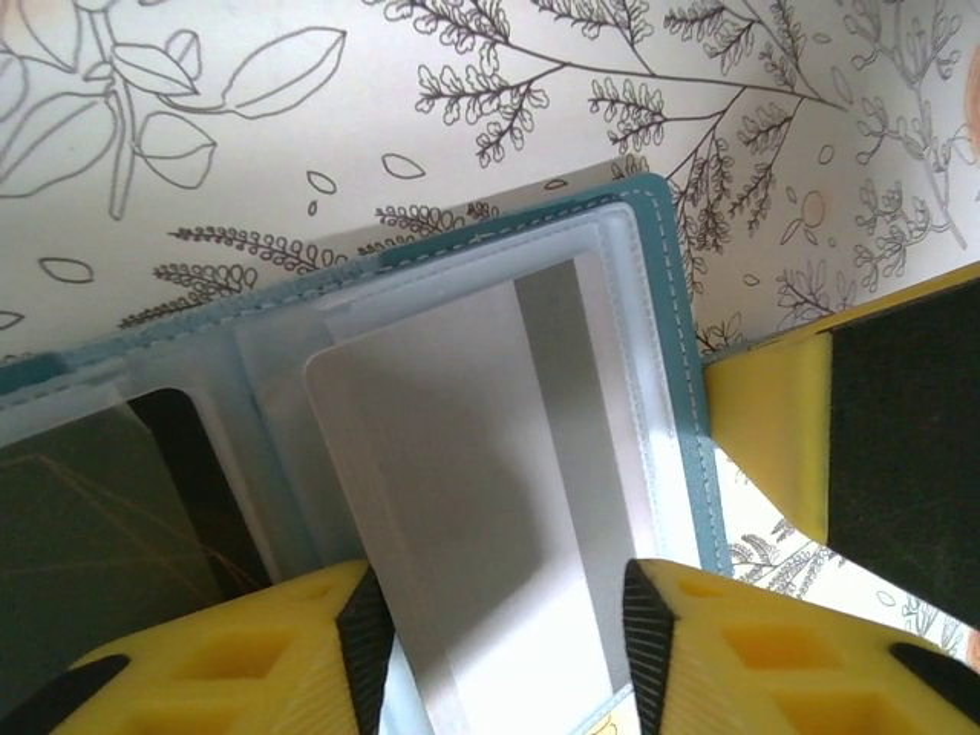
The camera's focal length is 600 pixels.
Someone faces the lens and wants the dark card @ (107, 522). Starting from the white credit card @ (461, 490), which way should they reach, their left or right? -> right
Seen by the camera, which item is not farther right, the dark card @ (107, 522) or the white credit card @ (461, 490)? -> the dark card
